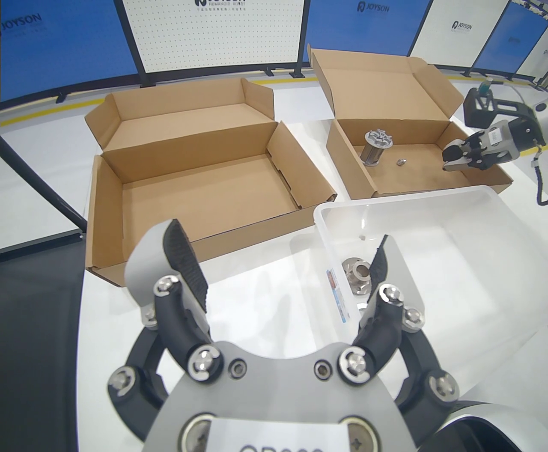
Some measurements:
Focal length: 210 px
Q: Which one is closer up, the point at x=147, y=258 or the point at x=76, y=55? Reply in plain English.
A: I'd say the point at x=147, y=258.
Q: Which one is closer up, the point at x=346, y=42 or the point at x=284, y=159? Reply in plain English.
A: I'd say the point at x=284, y=159.
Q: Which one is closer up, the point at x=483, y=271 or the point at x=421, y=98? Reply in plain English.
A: I'd say the point at x=483, y=271.
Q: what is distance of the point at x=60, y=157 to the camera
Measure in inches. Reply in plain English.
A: 44.3 in from the camera.
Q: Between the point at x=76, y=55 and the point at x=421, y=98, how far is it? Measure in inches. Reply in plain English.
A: approx 84.5 in
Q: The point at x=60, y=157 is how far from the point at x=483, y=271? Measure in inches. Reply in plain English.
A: Approximately 73.0 in.
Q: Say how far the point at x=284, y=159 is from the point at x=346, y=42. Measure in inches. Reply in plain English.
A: It's about 90.5 in.
